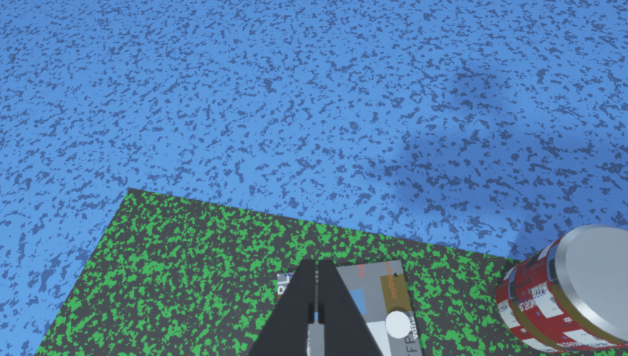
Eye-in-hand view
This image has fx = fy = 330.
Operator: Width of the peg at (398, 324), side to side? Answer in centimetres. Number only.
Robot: 2.1
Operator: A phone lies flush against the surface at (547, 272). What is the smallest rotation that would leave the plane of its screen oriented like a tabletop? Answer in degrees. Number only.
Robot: 90
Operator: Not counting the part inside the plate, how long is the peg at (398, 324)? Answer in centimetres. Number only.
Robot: 0.8
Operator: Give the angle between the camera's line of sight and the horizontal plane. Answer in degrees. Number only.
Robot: 59
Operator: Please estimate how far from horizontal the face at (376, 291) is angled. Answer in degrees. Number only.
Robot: 0
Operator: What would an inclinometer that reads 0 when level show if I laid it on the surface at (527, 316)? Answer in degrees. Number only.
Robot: 90
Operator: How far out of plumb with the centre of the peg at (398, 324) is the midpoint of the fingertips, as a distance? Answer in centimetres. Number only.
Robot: 5.6
